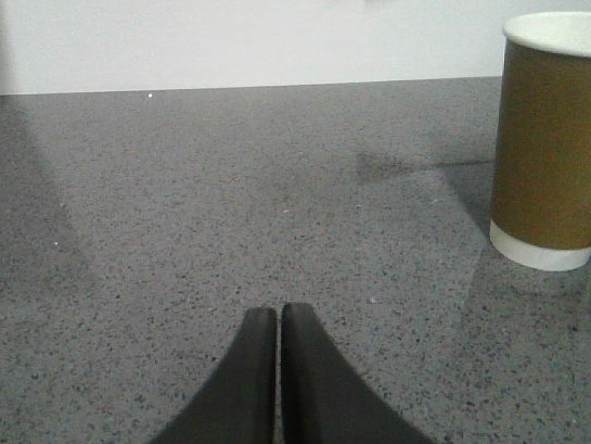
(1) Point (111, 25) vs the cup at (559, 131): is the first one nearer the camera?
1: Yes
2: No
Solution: 2
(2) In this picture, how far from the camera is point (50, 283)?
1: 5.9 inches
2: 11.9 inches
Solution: 2
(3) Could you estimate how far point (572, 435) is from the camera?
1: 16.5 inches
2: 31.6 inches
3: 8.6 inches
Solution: 3
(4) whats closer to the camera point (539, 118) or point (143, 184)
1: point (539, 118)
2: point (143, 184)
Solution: 1
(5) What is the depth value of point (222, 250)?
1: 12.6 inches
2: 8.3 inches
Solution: 1
